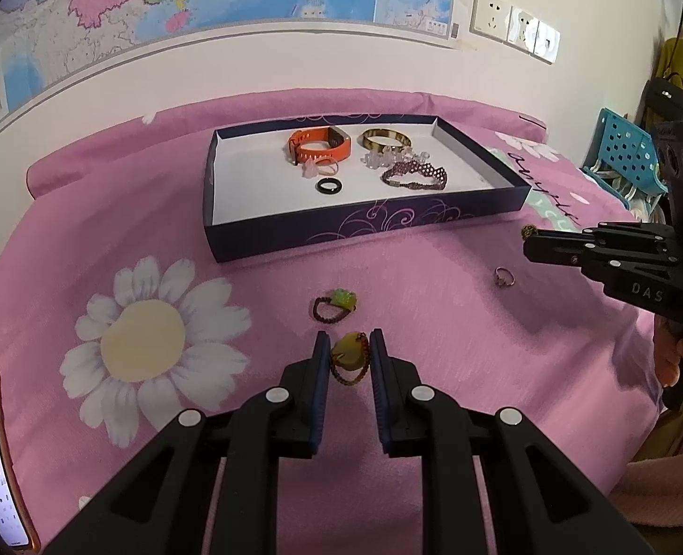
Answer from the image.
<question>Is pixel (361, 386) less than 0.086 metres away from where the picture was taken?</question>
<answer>no</answer>
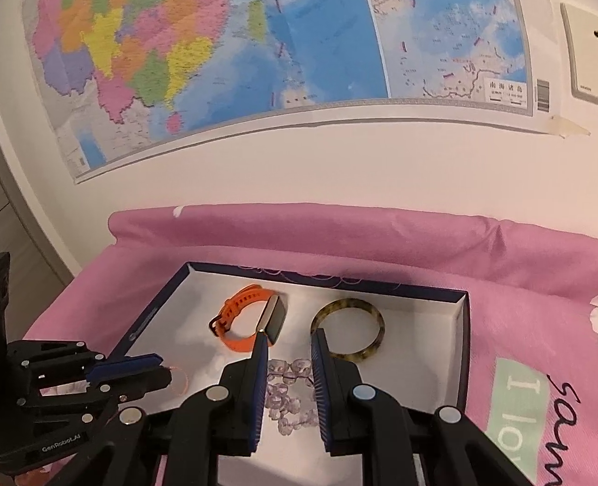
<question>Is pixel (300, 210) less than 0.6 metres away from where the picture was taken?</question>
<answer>yes</answer>
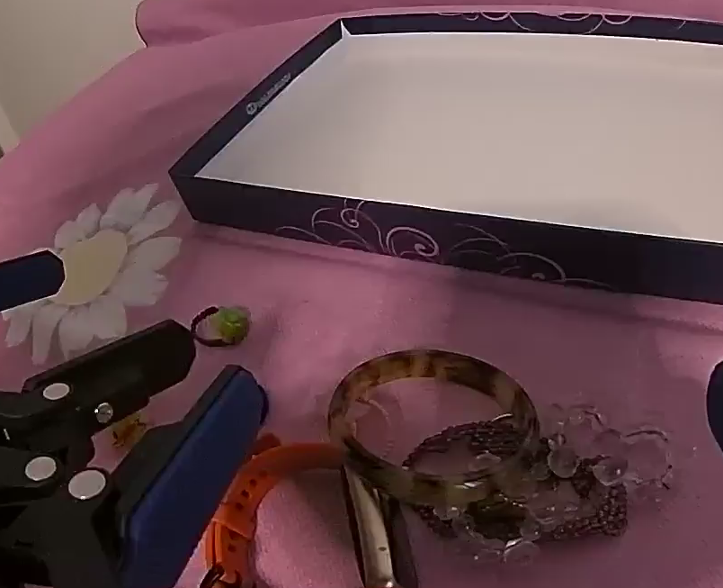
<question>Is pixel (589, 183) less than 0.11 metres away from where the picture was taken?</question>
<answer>no</answer>
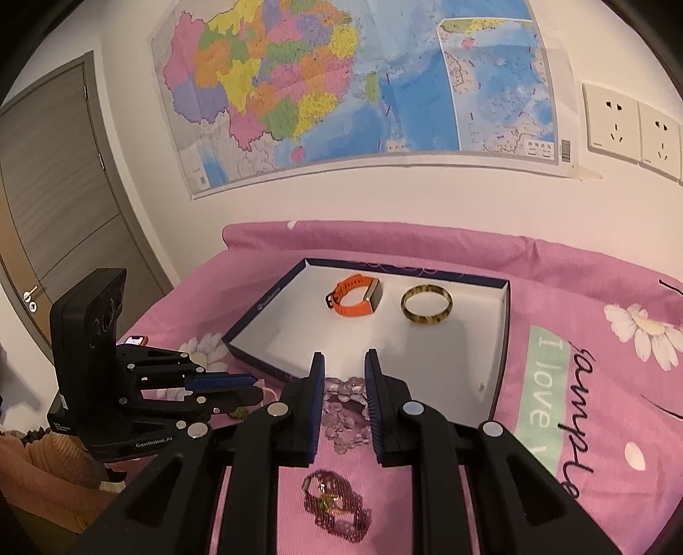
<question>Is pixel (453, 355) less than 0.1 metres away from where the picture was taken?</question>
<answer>no</answer>
